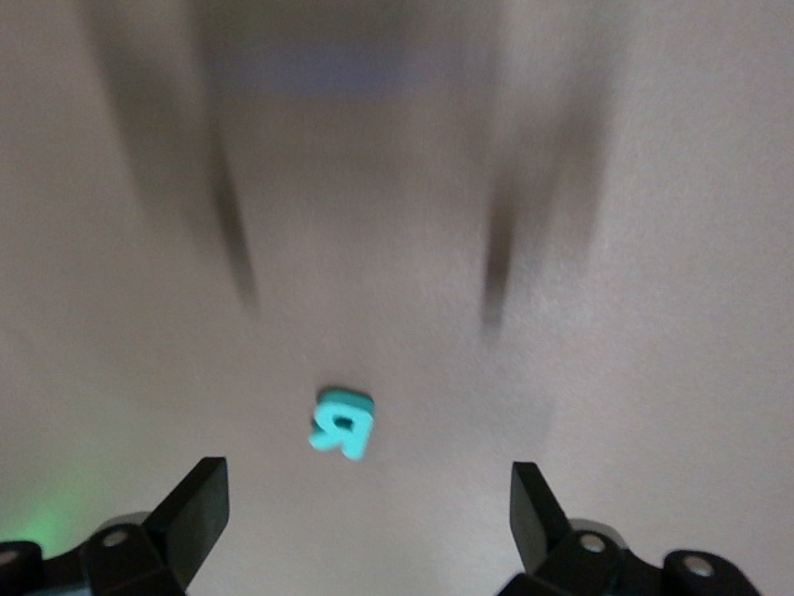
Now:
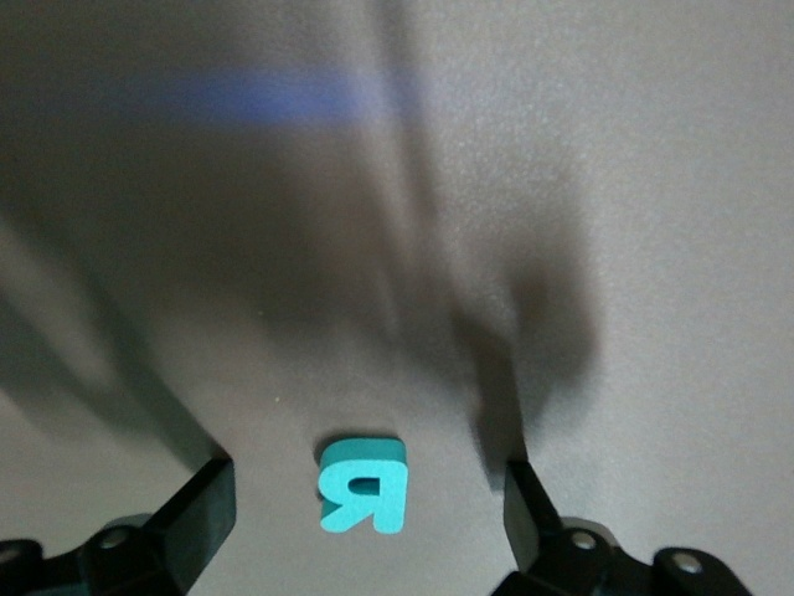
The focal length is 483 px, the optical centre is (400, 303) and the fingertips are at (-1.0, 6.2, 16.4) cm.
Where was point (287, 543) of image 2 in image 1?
[282, 446]
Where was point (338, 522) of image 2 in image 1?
[321, 442]
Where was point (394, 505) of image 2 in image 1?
[359, 441]
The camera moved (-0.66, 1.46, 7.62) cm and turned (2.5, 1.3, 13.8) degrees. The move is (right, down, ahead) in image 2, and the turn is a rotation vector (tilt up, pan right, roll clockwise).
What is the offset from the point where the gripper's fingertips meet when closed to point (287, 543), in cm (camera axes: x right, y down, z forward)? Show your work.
In image 1: (282, 446)
Lens distortion: small
Corrected for the turn = (282, 446) rotated by (-2.5, -1.3, -13.8) degrees = (309, 496)
Parallax in y = 496 - 543 = -47 px
Pixels from centre = 496 - 303 = 193 px
Depth = (focal length · move down - pixels from centre · move ahead) / parallax = (483 · 1.46 - 193 · 7.62) / (-47) = (705.18 - 1470.66) / (-47) = -765.48 / (-47) = 16.3 cm
Right of the camera = (x - centre x) · depth / focal length = (287 - 400) · 16.3 / 483 = -3.8 cm
Down from the camera = (y - centre y) · depth / focal length = (543 - 303) · 16.3 / 483 = 8.1 cm
From the fingertips = (right, down, depth) - fingertips = (-3.8, 8.1, 16.3) - (-1.0, 6.2, 16.4) = (-2.8, 1.9, -0.1) cm
Between the fingers? no
